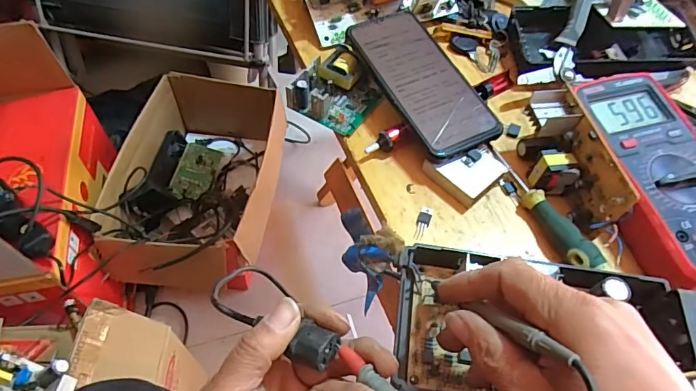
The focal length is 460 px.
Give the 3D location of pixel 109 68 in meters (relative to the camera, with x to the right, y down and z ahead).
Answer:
(-0.587, -0.313, 1.125)

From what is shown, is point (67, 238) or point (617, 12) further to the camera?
point (67, 238)

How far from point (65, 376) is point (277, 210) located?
23.86 inches

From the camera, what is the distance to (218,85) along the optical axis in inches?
39.83

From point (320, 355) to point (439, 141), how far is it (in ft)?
0.696

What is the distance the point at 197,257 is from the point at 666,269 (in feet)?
2.123

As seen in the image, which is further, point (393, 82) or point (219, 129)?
point (219, 129)

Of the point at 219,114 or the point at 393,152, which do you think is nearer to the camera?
the point at 393,152

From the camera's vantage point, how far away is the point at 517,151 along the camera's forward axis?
41.0cm

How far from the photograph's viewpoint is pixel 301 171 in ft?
3.555

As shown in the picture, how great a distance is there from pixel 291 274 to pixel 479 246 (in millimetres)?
677

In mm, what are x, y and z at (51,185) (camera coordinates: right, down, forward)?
(-464, -16, 714)

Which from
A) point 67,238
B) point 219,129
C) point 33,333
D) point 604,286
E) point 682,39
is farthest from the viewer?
point 219,129

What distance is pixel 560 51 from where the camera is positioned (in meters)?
0.439

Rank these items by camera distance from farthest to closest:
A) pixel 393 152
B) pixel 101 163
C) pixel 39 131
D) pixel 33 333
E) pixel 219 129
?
1. pixel 219 129
2. pixel 101 163
3. pixel 39 131
4. pixel 33 333
5. pixel 393 152

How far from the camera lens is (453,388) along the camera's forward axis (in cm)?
29.2

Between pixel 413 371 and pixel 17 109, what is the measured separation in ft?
2.636

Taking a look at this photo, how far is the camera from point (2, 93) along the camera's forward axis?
757 millimetres

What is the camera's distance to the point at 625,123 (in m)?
0.382

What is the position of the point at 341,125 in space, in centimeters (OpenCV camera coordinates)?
(-0.6, -6.5, 42.3)

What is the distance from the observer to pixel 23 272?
602 mm

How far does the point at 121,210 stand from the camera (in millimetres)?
819

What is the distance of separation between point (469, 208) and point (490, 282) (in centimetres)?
14.7
